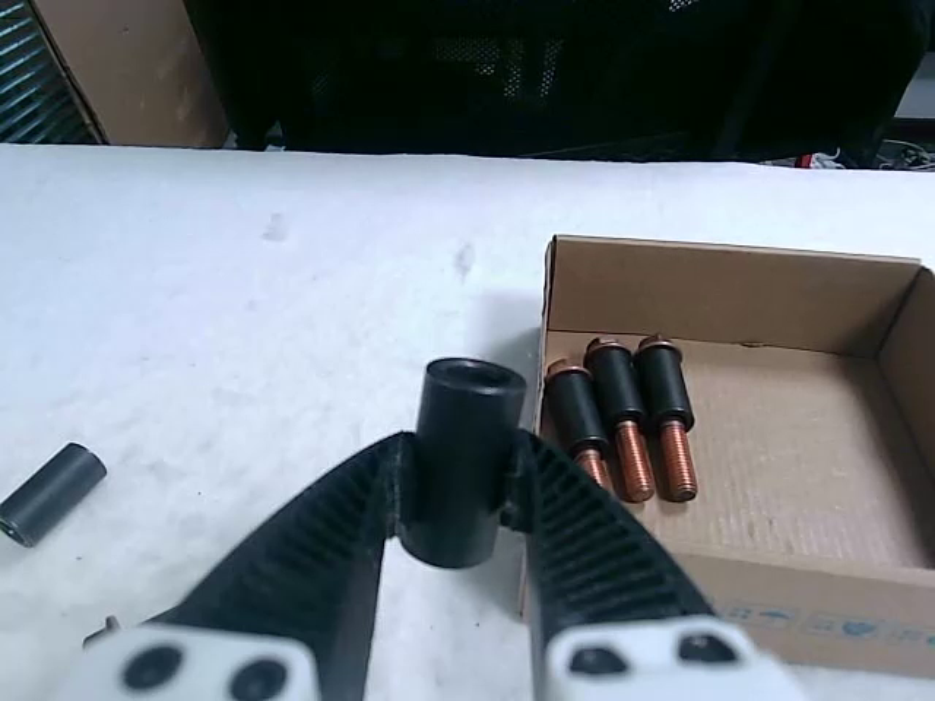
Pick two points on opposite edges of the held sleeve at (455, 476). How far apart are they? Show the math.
Physical size ≈ 4.2 cm
Endpoints: (442, 567), (474, 360)
Size in pixels = √((474 − 442)² + (567 − 360)²) = 209 px
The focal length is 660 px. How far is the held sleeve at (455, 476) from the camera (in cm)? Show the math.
Depth = focal length × physical size ÷ size in pixels = 660 × 4.2 ÷ 209 = 13.3 cm
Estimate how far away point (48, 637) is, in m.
0.197
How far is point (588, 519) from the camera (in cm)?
10.7
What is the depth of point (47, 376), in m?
0.282
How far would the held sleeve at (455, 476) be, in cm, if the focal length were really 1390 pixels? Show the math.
Depth = focal length × physical size ÷ size in pixels = 1390 × 4.2 ÷ 209 = 27.9 cm
